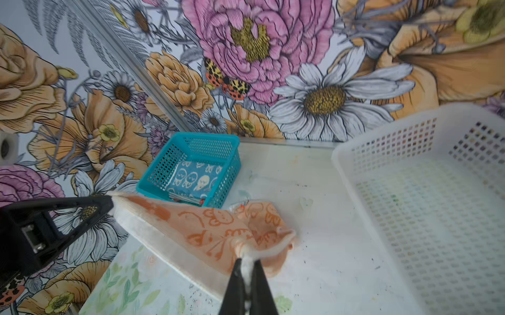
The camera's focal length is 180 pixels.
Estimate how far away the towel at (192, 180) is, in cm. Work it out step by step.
Physical span: about 12.8 cm
Edges: (189, 196), (197, 161)
Span in the image = sqrt((197 - 189)^2 + (196 - 161)^2) = 36 px
Depth = focal length * physical span / span in the image = 180 * 12.8 / 36 = 64.0 cm
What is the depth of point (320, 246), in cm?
39.5
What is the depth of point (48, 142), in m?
0.499
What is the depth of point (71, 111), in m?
0.531
